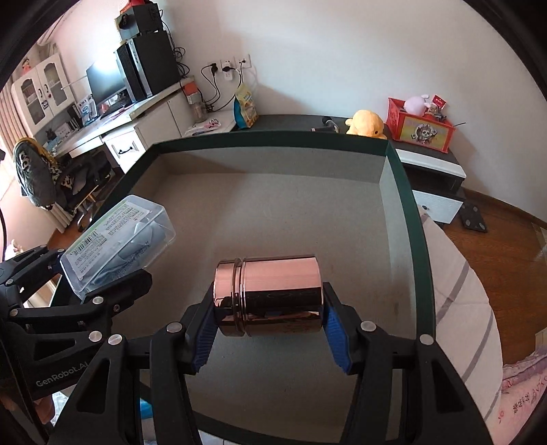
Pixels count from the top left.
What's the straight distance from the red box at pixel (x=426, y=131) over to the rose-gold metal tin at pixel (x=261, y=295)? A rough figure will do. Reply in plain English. The distance separating the red box at pixel (x=426, y=131) and the rose-gold metal tin at pixel (x=261, y=295) is roughly 1059 millimeters.
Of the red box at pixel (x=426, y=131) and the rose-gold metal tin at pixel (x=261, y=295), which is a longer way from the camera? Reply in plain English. Checking the red box at pixel (x=426, y=131) against the rose-gold metal tin at pixel (x=261, y=295), the farther from the camera turns out to be the red box.
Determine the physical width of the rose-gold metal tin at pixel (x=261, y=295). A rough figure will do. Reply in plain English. The span of the rose-gold metal tin at pixel (x=261, y=295) from edge to edge is 49 millimeters.
